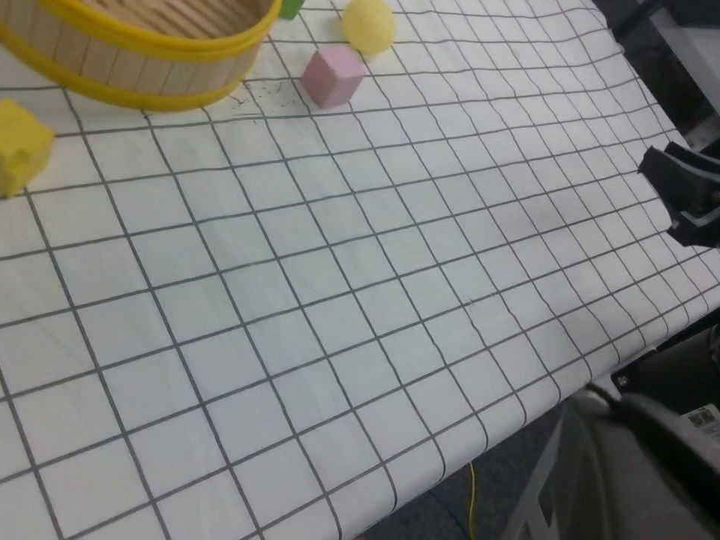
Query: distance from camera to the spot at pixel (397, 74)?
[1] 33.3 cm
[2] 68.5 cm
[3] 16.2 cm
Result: 2
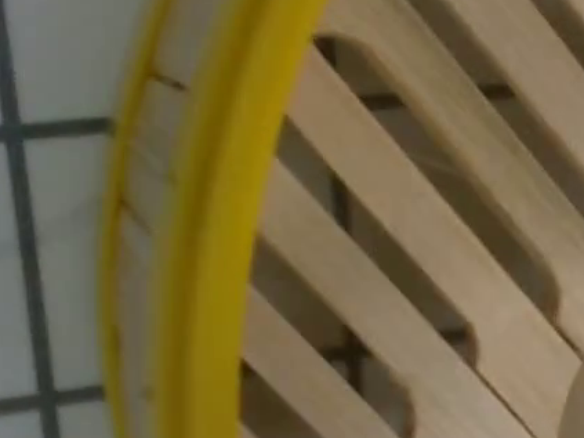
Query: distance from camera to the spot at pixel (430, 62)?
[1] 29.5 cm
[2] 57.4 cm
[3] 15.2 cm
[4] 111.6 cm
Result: 3
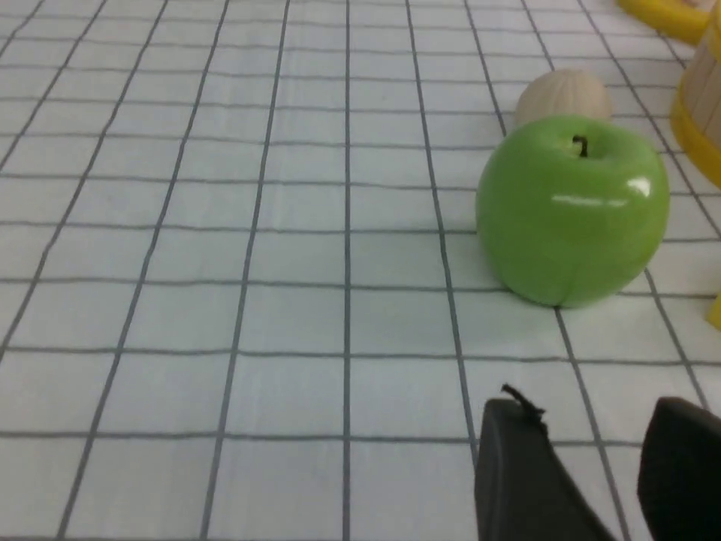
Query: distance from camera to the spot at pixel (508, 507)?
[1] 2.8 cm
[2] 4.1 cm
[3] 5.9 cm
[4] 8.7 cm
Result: 4
